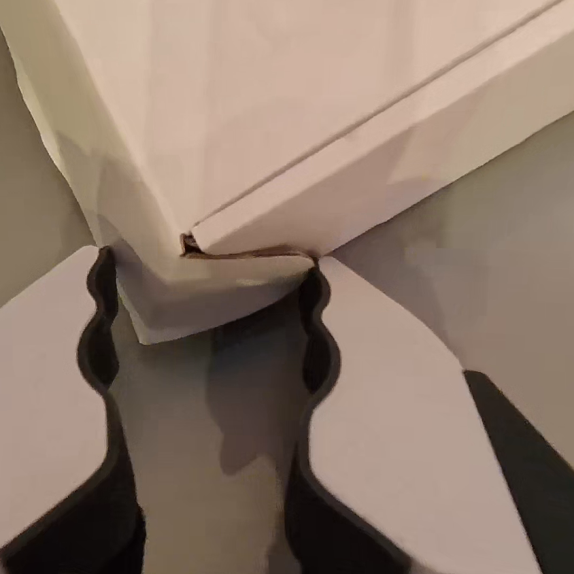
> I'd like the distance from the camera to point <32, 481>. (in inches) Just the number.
2.6
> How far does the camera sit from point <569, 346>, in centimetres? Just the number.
13.5
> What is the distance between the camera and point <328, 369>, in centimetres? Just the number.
9.3
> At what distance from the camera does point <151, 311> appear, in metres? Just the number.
0.126
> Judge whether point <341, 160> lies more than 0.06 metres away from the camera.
Yes
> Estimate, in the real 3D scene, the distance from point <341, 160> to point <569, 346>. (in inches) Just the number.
3.0
